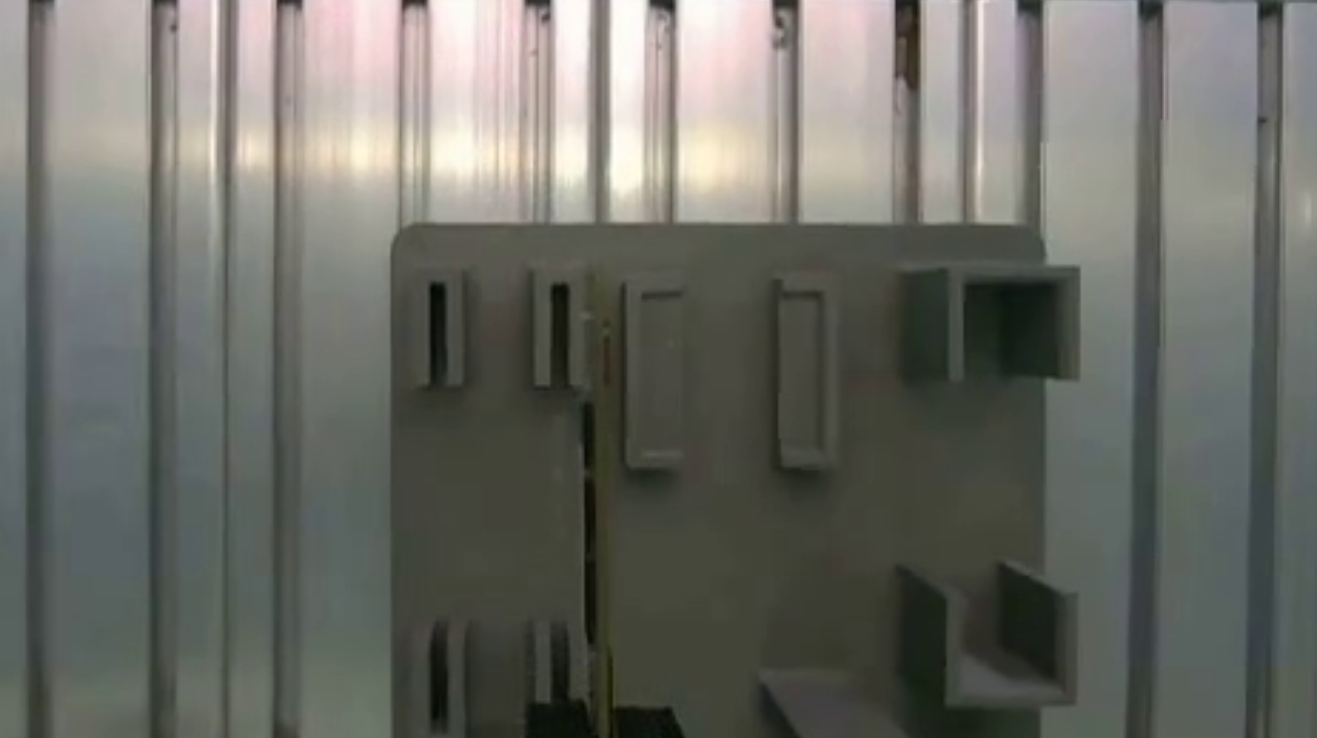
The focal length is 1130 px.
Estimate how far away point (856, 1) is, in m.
0.362
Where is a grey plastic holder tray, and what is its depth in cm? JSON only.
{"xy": [828, 488], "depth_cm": 35.5}
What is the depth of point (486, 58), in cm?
36.2
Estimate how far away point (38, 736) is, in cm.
36.3
